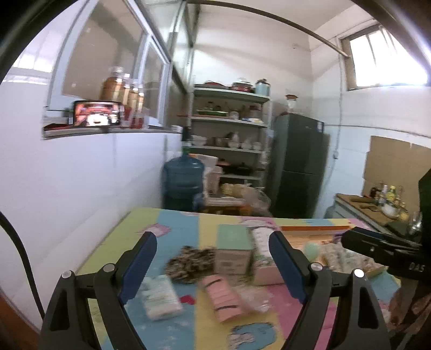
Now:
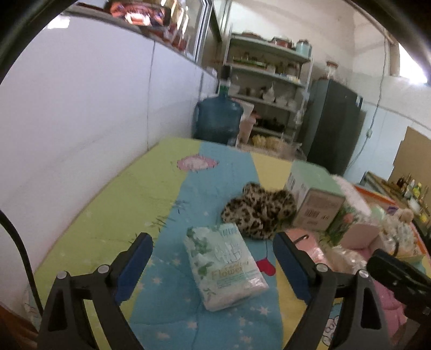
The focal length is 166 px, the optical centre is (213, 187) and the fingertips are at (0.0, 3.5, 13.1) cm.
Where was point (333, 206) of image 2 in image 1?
[243, 257]
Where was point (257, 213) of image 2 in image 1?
[185, 267]
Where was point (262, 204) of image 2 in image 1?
[187, 261]
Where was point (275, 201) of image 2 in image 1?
[200, 258]
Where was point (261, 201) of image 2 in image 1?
[188, 259]
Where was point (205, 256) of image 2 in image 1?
[147, 292]
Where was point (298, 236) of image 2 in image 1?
[211, 281]
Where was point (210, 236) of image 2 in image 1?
[151, 281]
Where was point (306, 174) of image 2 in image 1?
[220, 237]
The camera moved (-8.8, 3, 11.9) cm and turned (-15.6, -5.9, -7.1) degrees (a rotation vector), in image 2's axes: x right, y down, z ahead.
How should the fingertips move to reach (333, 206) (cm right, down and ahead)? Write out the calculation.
In image 1: (243, 257)
Lens distortion: too large to triangulate
Estimated depth ≈ 17.6 cm
Right of the camera ≈ 15.8 cm
Down from the camera ≈ 2.4 cm
Offset = (right, down, depth) − fingertips = (15.8, 2.4, 17.6) − (0.0, 3.5, 13.1) = (15.8, -1.1, 4.5) cm
Between the fingers? no
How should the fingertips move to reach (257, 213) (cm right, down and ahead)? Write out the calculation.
In image 1: (185, 267)
Lens distortion: too large to triangulate
Estimated depth ≈ 19.2 cm
Right of the camera = (x − centre x) × depth ÷ focal length = (257 − 213) × 19.2 ÷ 166 = 5.1 cm
Down from the camera = (y − centre y) × depth ÷ focal length = (213 − 187) × 19.2 ÷ 166 = 3.0 cm
Offset = (right, down, depth) − fingertips = (5.1, 3.0, 19.2) − (0.0, 3.5, 13.1) = (5.1, -0.5, 6.1) cm
Between the fingers? no
